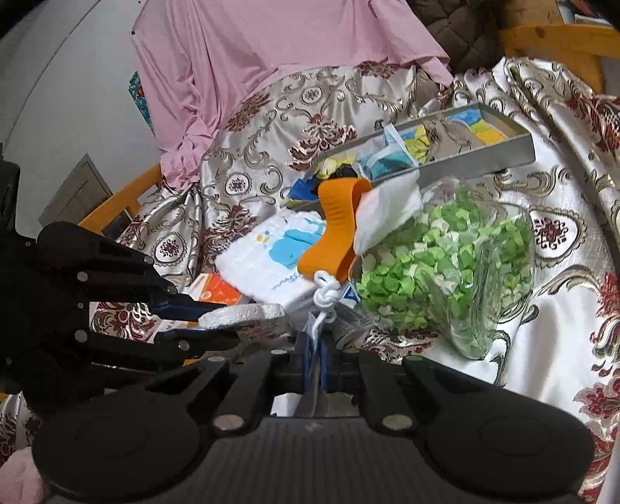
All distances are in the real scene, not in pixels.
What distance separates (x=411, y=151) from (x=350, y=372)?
448 millimetres

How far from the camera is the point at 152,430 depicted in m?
0.044

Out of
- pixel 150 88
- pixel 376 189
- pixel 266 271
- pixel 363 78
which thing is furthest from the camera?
pixel 150 88

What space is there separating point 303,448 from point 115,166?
1.648m

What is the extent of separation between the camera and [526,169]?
24.4 cm

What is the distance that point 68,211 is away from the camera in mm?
1360

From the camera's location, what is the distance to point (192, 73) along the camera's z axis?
2.876 feet

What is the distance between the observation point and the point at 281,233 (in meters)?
0.288

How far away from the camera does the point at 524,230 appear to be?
15.4cm

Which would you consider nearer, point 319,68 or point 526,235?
point 526,235

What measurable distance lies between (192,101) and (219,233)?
84.8 centimetres

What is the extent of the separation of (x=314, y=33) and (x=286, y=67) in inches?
9.94

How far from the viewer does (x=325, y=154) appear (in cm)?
55.8

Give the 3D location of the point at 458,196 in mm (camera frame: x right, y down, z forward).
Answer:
(123, -63, 217)

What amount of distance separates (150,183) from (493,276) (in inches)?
37.27

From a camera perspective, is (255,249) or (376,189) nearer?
(376,189)

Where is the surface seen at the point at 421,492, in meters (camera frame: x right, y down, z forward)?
(0.017, 0.035, 0.033)

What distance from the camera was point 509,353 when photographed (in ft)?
0.443

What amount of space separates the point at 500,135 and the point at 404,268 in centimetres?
32.1

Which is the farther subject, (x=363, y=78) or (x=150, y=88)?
(x=150, y=88)

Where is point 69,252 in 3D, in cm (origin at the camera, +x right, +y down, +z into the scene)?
(-14.5, -1.0, 12.5)

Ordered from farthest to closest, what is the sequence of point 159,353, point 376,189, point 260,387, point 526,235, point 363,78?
1. point 363,78
2. point 376,189
3. point 526,235
4. point 159,353
5. point 260,387

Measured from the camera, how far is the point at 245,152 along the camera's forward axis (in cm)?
59.4
